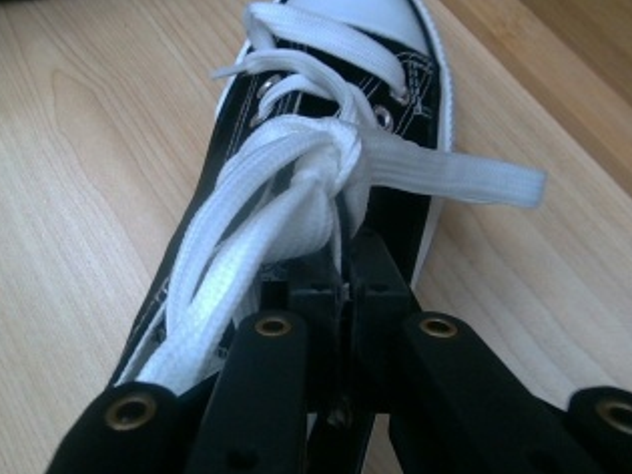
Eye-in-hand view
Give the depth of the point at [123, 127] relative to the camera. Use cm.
approx. 19.4 cm
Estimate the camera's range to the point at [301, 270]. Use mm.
approx. 90 mm
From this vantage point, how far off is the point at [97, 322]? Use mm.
approx. 172 mm
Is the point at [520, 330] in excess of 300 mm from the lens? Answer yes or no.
no
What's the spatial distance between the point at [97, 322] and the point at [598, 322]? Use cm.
approx. 19.8 cm
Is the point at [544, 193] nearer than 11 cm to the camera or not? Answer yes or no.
no
